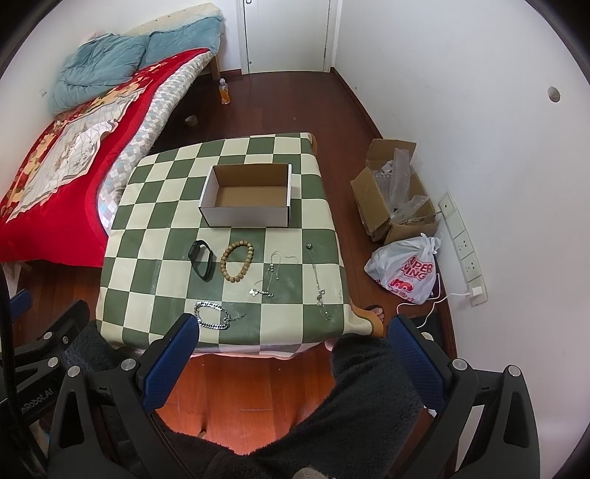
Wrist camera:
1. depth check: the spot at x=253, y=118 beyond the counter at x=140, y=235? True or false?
True
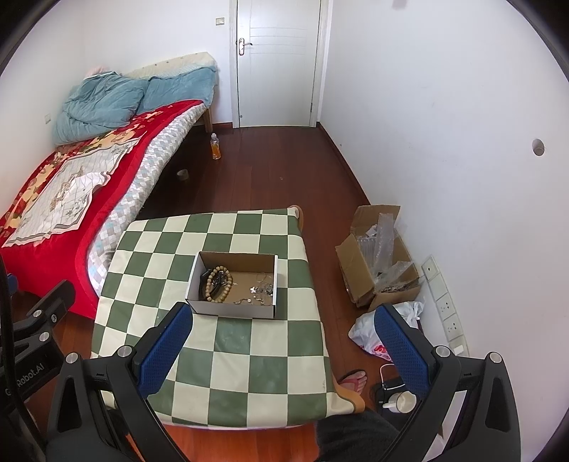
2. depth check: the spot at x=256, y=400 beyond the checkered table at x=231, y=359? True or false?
False
